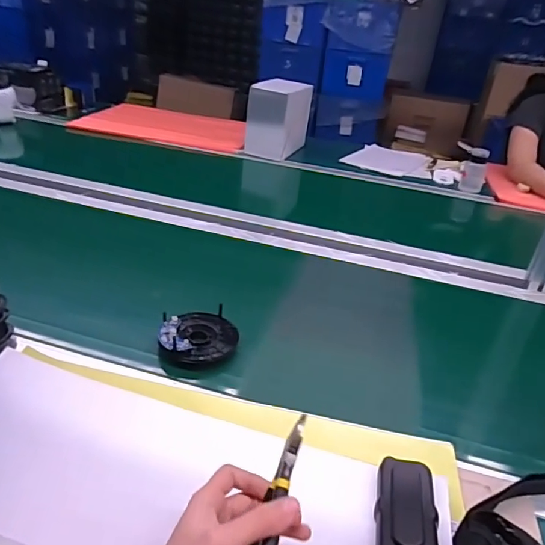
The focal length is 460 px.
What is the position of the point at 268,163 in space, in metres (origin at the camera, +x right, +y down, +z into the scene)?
(-0.012, -0.325, 1.371)

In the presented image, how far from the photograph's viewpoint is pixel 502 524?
388 millimetres

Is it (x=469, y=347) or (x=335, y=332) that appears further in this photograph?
(x=469, y=347)

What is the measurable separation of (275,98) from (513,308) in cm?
81.3

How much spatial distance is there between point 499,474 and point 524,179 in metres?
1.092

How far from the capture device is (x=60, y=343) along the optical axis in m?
0.594

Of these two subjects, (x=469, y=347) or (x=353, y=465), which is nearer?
(x=353, y=465)

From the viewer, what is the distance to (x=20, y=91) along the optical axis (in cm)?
149.7

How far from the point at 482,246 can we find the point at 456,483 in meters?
1.416

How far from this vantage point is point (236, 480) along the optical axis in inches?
14.01

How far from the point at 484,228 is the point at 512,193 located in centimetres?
34.3

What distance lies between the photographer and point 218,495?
0.335 m

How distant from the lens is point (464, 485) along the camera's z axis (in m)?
0.453

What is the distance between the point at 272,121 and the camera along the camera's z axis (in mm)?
1308

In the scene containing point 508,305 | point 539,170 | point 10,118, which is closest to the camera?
point 508,305

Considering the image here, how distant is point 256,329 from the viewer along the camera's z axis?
27.92 inches

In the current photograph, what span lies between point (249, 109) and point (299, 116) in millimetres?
164

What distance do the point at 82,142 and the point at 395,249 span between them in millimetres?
1142

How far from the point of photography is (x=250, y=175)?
1398 millimetres

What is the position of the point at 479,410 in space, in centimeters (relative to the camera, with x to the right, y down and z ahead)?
(41.5, 27.7, 91.8)

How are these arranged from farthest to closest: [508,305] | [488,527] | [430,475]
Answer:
[508,305]
[430,475]
[488,527]

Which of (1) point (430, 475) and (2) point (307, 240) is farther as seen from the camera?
(2) point (307, 240)

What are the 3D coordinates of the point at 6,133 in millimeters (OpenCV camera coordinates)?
(-830, -432, 1426)
